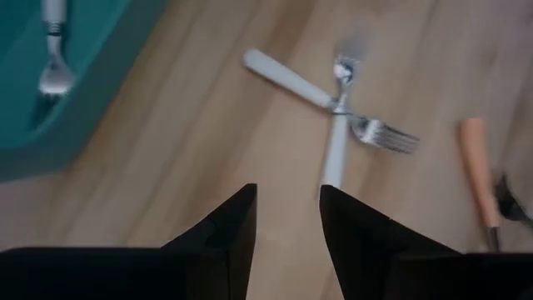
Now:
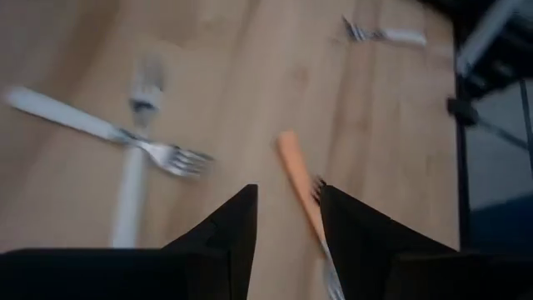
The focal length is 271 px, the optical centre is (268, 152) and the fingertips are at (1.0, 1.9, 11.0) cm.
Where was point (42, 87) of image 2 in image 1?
[266, 49]
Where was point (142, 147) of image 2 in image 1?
[346, 115]
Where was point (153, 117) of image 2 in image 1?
[353, 86]
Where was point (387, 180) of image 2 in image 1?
out of view
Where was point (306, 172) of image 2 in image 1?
[487, 163]
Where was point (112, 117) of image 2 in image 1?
[318, 79]
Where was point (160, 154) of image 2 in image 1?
[363, 125]
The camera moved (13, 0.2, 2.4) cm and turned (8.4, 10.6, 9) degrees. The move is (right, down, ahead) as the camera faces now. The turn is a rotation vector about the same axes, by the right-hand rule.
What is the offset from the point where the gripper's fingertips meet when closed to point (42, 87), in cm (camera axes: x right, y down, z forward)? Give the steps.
Same point in image 1: (266, 49)
Lens distortion: small
Corrected for the turn = (266, 49) rotated by (-8.4, -10.6, -9) degrees = (204, 96)
Disparity in x = 204 − 42 = 162 px
Pixels from centre = 204 − 268 = -64 px
Depth = (focal length × move right − pixels from centre × move ahead) / disparity = (271 × 13 − (-64) × 2.4) / 162 = (3523 − (-153.6)) / 162 = 3676.6 / 162 = 22.7 cm
Right of the camera ≈ -19.2 cm
Down from the camera ≈ -5.5 cm
Offset = (right, down, depth) − fingertips = (-19.2, -5.5, 22.7) − (1.0, 1.9, 11.0) = (-20.2, -7.4, 11.7) cm
If I closed now, would that point be between the fingertips? no
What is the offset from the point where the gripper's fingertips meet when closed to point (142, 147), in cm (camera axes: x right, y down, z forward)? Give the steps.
Same point in image 1: (346, 115)
Lens distortion: small
Corrected for the turn = (346, 115) rotated by (-8.4, -10.6, -9) degrees = (290, 148)
Disparity in x = 290 − 142 = 148 px
Pixels from centre = 290 − 268 = 22 px
Depth = (focal length × move right − pixels from centre × move ahead) / disparity = (271 × 13 − 22 × 2.4) / 148 = (3523 − 52.8) / 148 = 3470.2 / 148 = 23.4 cm
Right of the camera = (x − centre x) × depth / focal length = (142 − 268) × 23.4 / 271 = -10.9 cm
Down from the camera = (y − centre y) × depth / focal length = (147 − 152) × 23.4 / 271 = -0.4 cm
Offset = (right, down, depth) − fingertips = (-10.9, -0.4, 23.4) − (1.0, 1.9, 11.0) = (-11.9, -2.3, 12.4) cm
If I closed now, would that point be between the fingertips? no
